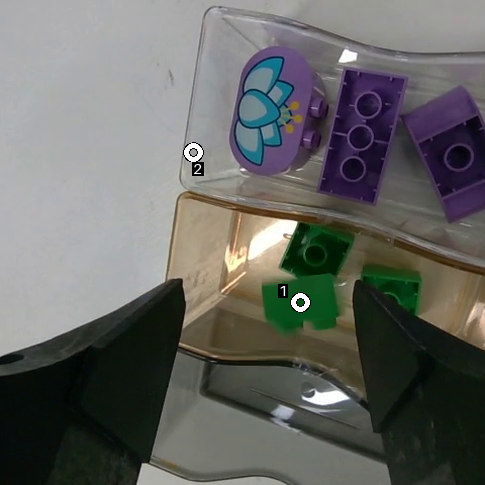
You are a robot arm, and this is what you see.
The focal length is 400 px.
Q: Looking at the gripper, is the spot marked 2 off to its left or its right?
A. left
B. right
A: A. left
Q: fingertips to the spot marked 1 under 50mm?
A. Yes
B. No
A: B. No
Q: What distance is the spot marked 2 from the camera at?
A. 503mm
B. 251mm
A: B. 251mm
